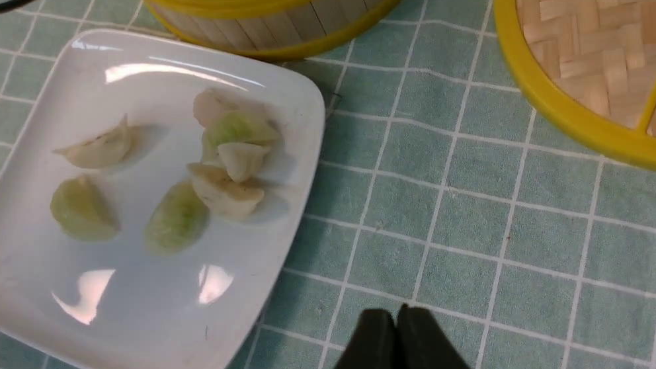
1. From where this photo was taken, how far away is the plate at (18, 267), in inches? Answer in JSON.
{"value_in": 17.9}
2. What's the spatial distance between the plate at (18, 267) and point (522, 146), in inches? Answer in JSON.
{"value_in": 14.5}
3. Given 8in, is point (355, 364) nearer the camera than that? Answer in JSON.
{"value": true}
